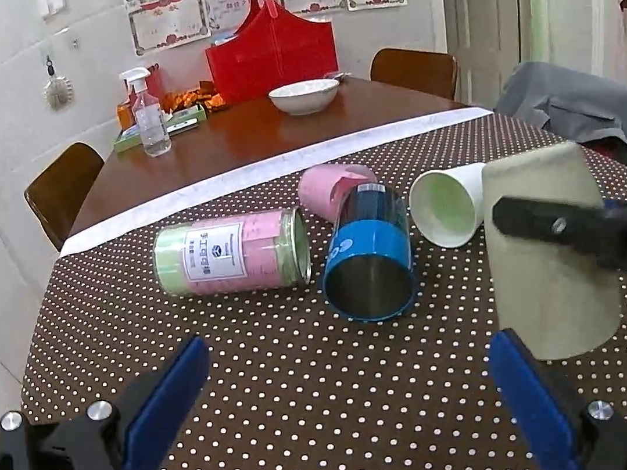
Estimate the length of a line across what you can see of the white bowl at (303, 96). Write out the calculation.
Physical size ~ 15.1 cm
Edge pixels: (273, 103), (337, 92)
Size in the image = sqrt((337 - 273)**2 + (103 - 92)**2) = 65 px
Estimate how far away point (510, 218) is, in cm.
15.7
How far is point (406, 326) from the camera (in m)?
0.267
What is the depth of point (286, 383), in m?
0.236
